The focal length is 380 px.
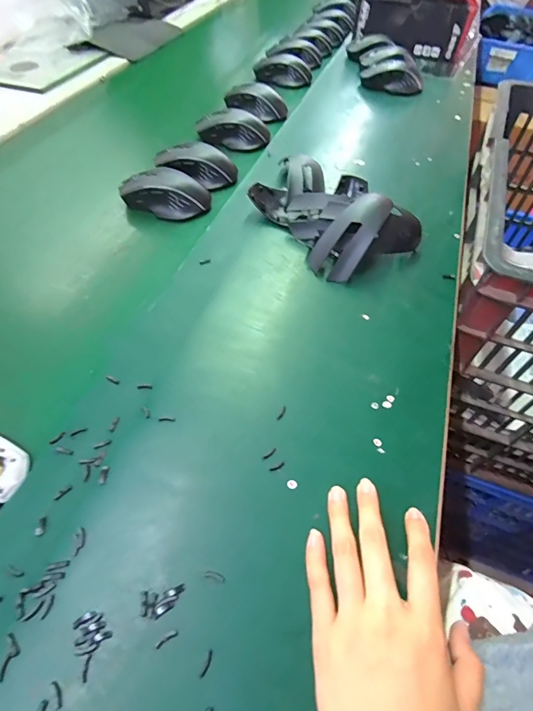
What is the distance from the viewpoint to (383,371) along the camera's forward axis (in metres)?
0.35

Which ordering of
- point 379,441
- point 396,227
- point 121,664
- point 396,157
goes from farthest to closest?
point 396,157 → point 396,227 → point 379,441 → point 121,664

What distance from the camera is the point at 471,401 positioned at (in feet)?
1.65

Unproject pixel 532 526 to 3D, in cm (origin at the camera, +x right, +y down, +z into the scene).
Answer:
(49.7, 32.0, 70.8)

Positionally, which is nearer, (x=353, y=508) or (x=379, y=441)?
(x=353, y=508)

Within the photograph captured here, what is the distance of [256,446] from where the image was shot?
301 millimetres

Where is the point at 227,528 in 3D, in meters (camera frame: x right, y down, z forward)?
(-0.028, 0.122, 0.268)

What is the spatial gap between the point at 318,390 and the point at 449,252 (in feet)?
0.86

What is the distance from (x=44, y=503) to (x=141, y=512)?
0.239 ft

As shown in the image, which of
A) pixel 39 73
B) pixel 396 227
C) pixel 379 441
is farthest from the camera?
pixel 39 73

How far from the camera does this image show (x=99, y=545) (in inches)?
10.10

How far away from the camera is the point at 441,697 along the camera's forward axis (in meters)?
0.19

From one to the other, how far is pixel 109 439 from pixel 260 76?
0.77m

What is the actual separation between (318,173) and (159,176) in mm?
208

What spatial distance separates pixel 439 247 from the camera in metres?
0.46

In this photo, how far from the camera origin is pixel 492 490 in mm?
641

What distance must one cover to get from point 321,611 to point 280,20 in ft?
6.18

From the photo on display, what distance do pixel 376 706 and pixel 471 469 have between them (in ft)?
1.78

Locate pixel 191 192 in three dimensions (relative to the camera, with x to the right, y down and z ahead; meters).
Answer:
(-0.094, -0.206, 0.479)

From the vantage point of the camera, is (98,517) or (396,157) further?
(396,157)

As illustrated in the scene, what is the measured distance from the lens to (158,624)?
0.761 feet

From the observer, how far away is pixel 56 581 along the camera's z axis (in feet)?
0.80

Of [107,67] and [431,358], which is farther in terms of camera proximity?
[107,67]
